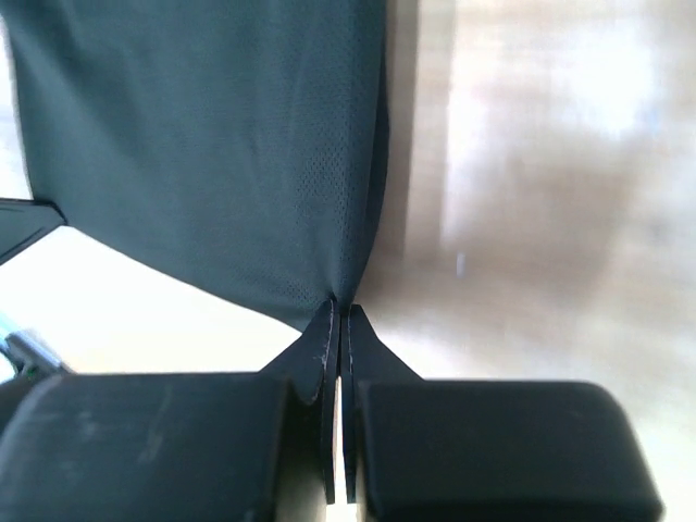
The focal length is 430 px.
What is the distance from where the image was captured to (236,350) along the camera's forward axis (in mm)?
227

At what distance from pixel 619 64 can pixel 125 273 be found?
0.283 metres

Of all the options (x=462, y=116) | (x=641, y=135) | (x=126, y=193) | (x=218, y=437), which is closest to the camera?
(x=218, y=437)

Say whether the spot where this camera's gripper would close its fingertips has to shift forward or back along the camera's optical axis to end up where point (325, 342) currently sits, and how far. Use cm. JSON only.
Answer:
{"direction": "back", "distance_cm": 4.7}

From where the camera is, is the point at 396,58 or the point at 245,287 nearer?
the point at 396,58

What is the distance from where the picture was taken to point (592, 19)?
96 millimetres

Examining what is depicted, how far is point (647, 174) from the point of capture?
0.100 m

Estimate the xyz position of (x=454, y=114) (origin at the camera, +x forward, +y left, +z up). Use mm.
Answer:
(122, -30, 42)

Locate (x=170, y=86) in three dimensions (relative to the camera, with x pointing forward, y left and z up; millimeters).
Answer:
(172, 73, 71)

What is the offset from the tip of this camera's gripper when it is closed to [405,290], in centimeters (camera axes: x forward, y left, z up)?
(0.5, -2.3, 0.7)

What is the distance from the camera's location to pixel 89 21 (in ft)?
0.612

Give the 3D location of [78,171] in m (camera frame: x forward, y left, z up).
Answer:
(0.235, 0.151, 0.050)

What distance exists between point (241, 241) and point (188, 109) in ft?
0.188

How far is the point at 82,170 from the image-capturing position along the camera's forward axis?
23.2cm

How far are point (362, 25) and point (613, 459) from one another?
0.121m

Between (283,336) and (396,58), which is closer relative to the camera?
(396,58)

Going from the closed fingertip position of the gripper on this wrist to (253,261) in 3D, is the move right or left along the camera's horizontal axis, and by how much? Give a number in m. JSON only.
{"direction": "left", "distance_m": 0.037}

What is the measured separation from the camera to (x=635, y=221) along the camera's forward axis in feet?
0.341

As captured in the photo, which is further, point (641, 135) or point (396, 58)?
point (396, 58)

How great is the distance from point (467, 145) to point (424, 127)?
15 millimetres

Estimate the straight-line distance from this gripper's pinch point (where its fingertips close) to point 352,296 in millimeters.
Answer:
7

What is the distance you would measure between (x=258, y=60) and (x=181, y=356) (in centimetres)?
19.7

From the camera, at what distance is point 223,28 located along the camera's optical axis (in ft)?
0.481

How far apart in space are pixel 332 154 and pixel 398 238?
3.6cm

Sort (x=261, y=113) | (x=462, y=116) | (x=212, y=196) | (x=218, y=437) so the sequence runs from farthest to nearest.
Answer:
1. (x=212, y=196)
2. (x=261, y=113)
3. (x=462, y=116)
4. (x=218, y=437)

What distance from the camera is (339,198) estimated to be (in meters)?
0.139

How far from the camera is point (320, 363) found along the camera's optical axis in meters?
0.088
